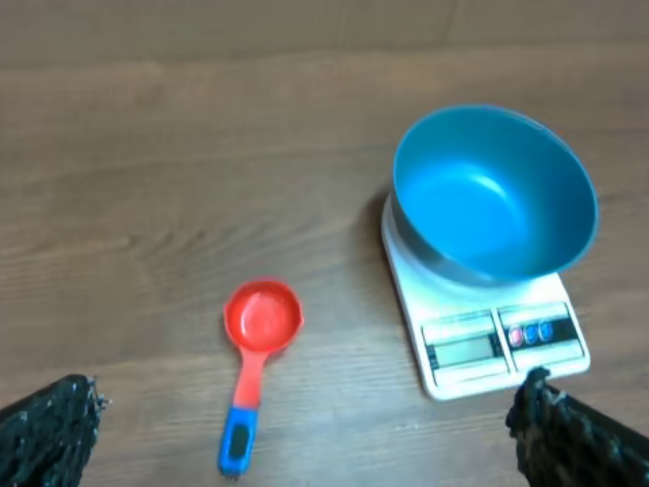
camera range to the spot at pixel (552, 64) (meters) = 0.598
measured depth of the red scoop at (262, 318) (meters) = 0.384
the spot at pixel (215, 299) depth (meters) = 0.396
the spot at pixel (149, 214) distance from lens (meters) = 0.430
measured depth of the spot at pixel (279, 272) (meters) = 0.414
